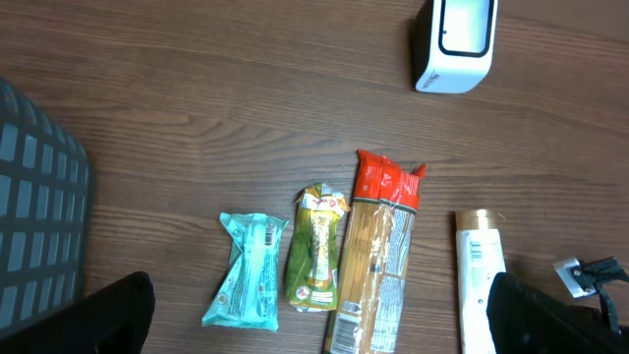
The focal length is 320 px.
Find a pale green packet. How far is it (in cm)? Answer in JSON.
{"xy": [243, 308], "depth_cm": 33.9}
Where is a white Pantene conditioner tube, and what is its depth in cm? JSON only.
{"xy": [479, 247], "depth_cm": 38.6}
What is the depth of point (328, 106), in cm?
43.5
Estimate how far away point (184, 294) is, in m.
0.363
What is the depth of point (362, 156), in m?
0.416
